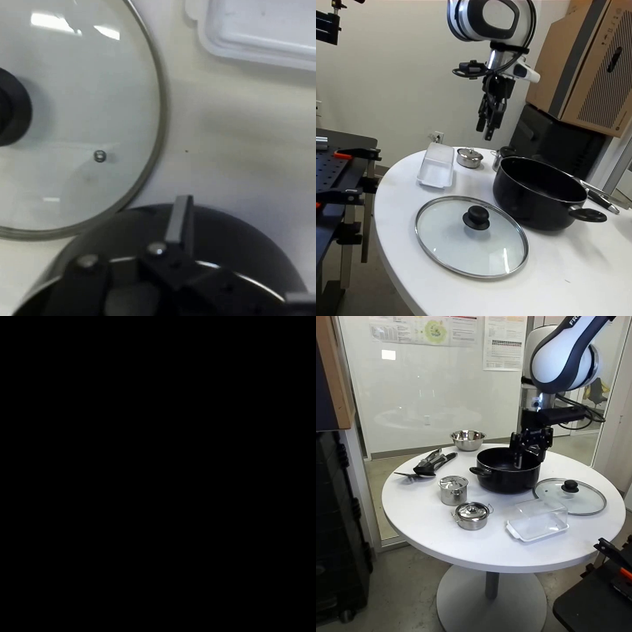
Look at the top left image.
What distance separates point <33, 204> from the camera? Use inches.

14.5

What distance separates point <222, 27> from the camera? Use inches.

11.4

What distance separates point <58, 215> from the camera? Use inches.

14.4

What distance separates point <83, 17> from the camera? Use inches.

12.1

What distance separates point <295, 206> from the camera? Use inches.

12.6

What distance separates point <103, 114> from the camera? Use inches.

12.9

